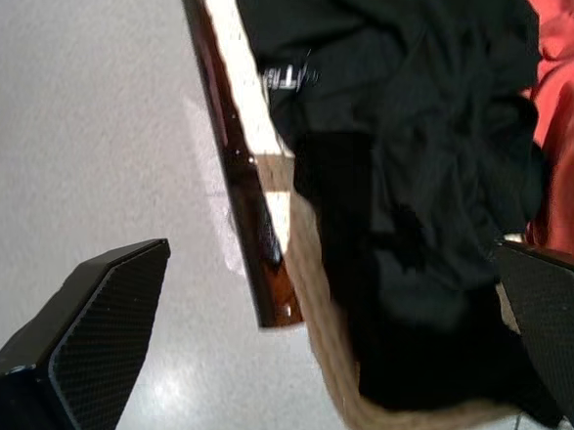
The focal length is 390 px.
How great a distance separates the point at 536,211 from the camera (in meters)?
0.25

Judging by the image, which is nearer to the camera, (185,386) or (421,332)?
(421,332)

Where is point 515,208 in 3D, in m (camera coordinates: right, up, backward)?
(0.142, 0.004, -0.237)

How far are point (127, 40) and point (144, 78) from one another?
0.07m

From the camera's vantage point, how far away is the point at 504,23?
0.792ft

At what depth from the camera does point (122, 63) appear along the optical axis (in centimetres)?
59.4

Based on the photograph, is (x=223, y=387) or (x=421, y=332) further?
(x=223, y=387)

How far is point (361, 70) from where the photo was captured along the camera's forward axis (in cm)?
22.9

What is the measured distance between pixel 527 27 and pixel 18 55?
0.71 meters

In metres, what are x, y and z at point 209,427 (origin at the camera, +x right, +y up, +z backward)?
(-0.127, -0.351, -0.626)

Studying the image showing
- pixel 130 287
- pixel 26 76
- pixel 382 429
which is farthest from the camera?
pixel 26 76

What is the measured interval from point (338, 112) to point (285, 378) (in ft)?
1.65

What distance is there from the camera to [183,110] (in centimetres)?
59.1

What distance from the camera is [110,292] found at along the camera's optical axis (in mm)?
78

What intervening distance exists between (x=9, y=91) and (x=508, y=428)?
923 mm

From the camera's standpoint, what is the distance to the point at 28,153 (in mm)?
617

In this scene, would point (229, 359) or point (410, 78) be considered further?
point (229, 359)

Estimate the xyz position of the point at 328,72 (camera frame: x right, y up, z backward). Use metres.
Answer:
(0.024, 0.085, -0.227)

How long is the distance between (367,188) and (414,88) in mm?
65

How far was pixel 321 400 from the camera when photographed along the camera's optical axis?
2.002ft

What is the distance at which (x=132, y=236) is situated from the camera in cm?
60.7

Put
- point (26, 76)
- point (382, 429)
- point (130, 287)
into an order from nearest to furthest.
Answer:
point (130, 287)
point (382, 429)
point (26, 76)

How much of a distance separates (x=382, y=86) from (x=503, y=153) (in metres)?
0.09
